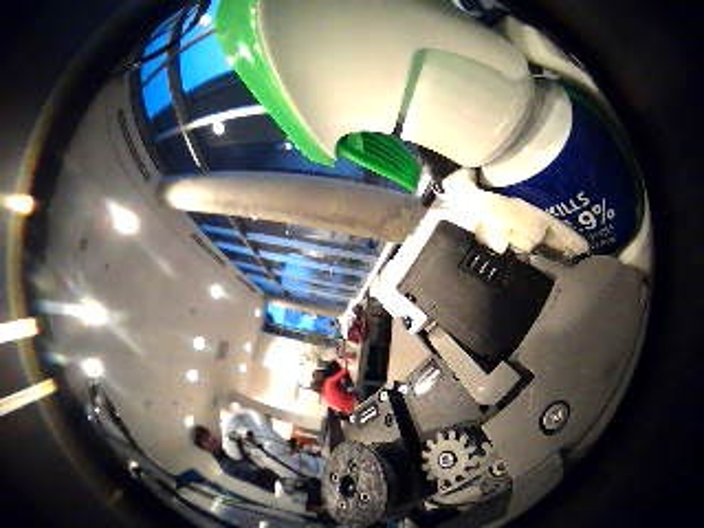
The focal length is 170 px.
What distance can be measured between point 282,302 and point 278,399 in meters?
3.885

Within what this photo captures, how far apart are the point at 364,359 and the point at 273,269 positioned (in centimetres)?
436.2

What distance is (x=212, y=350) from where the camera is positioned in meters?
3.405

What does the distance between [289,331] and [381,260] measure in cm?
573.0

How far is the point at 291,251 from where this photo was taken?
13.580ft

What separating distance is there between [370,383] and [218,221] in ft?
14.712

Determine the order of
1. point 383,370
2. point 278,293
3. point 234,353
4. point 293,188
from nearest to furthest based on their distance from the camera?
point 293,188, point 383,370, point 234,353, point 278,293

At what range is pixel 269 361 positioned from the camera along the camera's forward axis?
5.512m

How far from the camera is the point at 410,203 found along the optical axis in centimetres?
162.2

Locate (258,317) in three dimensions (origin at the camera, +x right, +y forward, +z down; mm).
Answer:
(-3830, 6051, 2375)

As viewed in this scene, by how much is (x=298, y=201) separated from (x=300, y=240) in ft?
6.865

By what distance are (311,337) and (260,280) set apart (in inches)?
121.17

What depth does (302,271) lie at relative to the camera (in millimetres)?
4876

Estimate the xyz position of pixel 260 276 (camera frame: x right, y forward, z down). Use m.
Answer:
(-3.224, 5.413, 0.569)

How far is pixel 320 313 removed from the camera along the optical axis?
6394 millimetres

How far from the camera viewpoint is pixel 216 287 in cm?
387.3

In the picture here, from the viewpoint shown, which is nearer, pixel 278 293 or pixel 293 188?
pixel 293 188

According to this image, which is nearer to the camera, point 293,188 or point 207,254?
point 293,188

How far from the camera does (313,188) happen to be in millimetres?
1571

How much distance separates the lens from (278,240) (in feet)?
11.754

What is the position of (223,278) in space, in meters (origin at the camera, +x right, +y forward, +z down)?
(-3.836, 4.165, 0.545)

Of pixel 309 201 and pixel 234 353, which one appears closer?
pixel 309 201

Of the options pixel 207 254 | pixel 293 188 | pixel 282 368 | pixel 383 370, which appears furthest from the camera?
pixel 282 368
